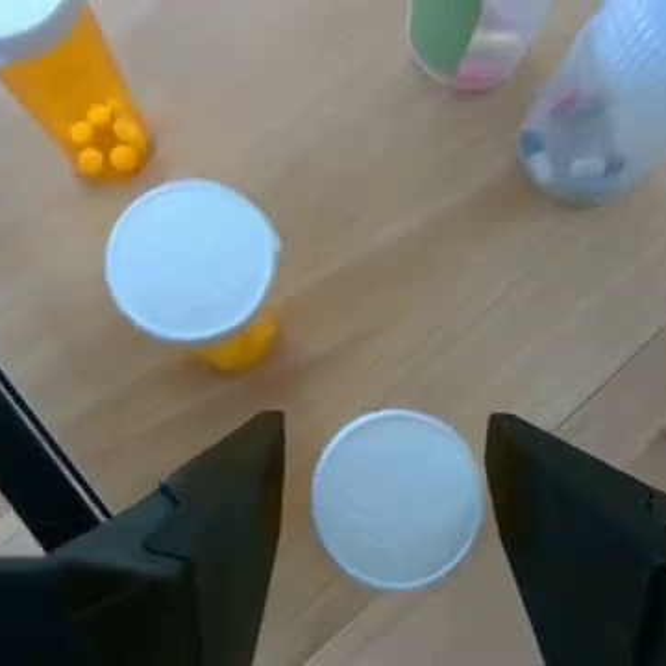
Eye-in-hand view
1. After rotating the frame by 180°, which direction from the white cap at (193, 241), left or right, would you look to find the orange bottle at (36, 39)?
Right
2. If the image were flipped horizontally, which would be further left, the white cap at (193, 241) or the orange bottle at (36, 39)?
The white cap
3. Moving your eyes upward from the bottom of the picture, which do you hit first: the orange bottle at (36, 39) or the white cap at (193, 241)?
The white cap
